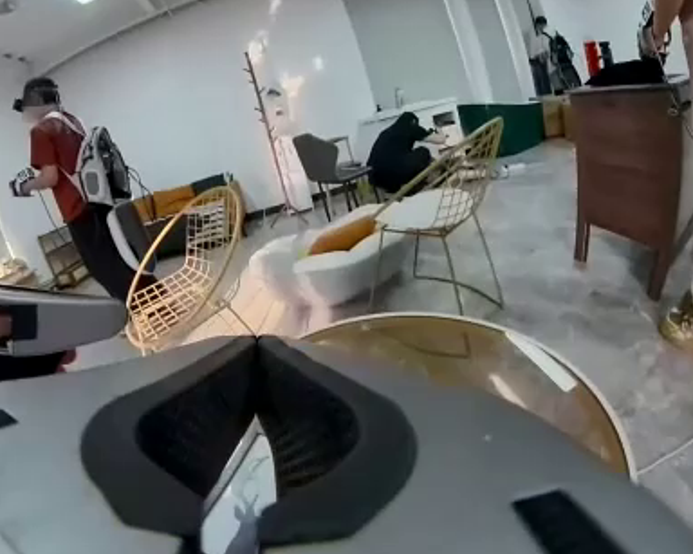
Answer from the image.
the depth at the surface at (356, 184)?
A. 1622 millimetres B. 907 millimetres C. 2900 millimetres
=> C.
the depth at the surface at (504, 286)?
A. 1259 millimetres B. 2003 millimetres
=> A.
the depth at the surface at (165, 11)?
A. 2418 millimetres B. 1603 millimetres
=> B.
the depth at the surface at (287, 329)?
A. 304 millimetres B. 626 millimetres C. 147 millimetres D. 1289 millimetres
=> D.
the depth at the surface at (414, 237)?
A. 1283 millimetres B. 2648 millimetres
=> A.
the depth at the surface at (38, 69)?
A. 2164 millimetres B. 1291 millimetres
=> B.
